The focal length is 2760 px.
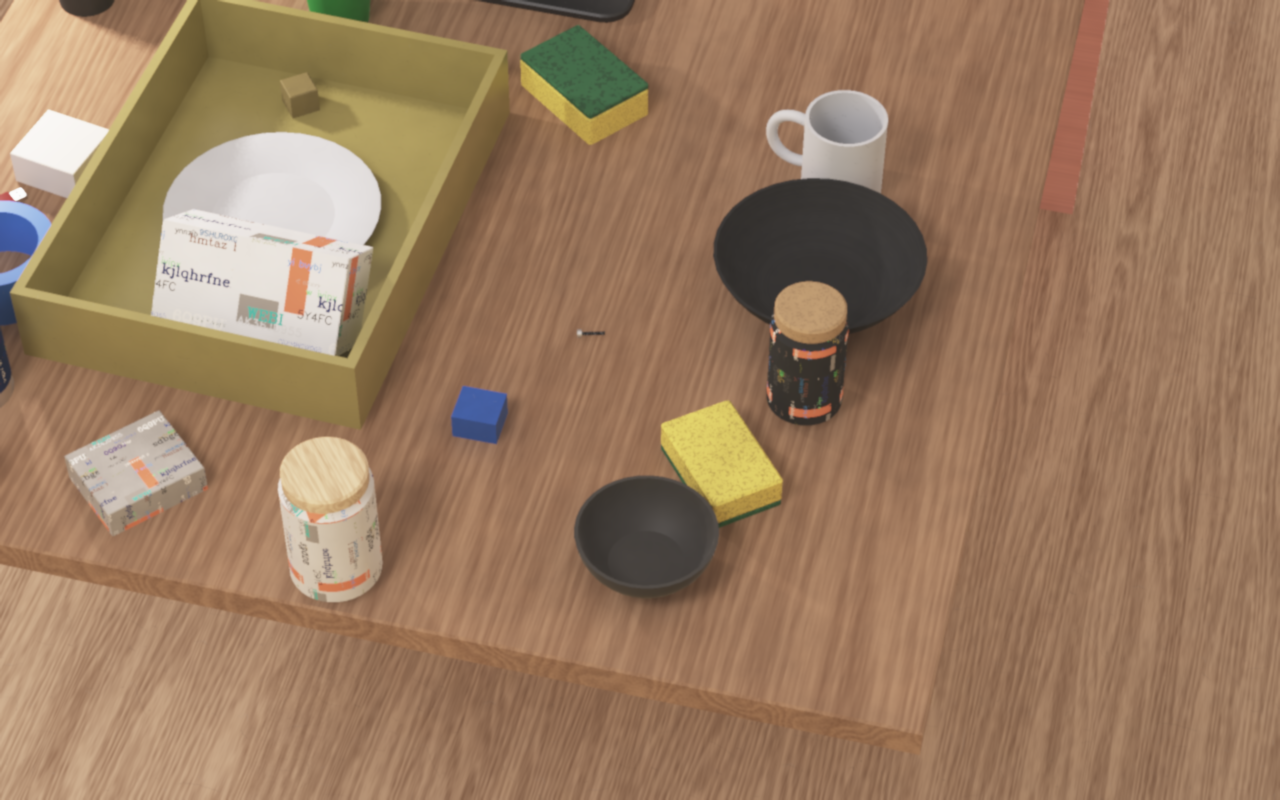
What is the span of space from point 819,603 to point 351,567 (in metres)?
0.364

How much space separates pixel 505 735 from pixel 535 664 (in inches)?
36.94

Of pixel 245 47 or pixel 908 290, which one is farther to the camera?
pixel 245 47

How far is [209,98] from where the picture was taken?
2533 mm

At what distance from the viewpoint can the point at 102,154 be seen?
2.379 metres

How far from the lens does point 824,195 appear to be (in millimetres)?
2406

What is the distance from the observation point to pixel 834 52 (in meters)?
2.584

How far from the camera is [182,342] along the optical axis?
2.253 metres

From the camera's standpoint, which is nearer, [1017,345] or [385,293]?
[385,293]

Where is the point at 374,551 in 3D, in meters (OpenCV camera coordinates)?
(-0.205, 0.117, 2.135)

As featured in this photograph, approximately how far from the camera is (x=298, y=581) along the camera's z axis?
2.146m

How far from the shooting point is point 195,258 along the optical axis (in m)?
2.279

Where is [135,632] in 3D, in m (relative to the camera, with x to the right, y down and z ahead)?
(-0.574, 0.264, 3.144)

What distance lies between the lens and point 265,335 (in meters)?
2.279

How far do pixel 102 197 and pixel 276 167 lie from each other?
6.34 inches

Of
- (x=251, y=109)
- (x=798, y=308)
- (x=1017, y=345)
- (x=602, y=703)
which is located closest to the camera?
(x=798, y=308)

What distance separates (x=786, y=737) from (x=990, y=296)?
0.831 m
